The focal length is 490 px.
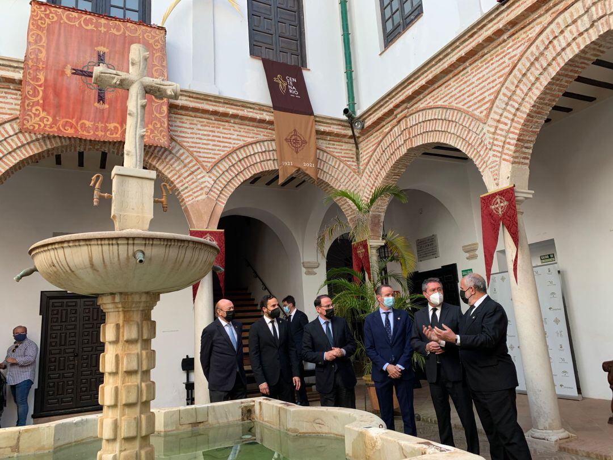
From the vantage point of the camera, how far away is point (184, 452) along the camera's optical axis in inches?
155

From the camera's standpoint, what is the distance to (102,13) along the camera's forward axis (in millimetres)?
7715

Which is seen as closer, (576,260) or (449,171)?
(576,260)

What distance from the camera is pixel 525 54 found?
19.5 ft

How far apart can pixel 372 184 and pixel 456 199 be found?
215 centimetres

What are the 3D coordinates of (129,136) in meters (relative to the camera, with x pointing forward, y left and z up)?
(3.75, 1.35, 0.71)

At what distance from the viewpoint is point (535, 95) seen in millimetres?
5809

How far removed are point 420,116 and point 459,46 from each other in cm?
115

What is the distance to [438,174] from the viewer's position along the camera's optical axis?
9969 mm

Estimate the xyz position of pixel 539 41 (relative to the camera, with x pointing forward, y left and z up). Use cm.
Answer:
(579, -274, 222)

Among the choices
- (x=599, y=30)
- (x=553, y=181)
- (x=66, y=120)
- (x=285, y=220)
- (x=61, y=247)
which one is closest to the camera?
(x=61, y=247)

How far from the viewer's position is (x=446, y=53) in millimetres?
7121

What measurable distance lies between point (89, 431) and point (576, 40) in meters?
6.17

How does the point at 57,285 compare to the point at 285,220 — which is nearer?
the point at 57,285

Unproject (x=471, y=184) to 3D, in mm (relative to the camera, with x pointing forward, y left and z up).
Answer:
(9703, -3248, 900)

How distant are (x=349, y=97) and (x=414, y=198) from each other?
11.3 ft

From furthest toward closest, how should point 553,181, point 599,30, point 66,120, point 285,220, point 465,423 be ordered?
1. point 285,220
2. point 553,181
3. point 66,120
4. point 599,30
5. point 465,423

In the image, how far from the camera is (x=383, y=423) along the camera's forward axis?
317cm

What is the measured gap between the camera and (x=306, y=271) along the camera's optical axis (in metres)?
11.2

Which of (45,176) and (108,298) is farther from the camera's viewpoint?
(45,176)

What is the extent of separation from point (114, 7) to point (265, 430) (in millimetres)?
7032

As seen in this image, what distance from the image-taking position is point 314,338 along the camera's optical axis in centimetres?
516

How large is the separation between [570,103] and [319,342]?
551 cm
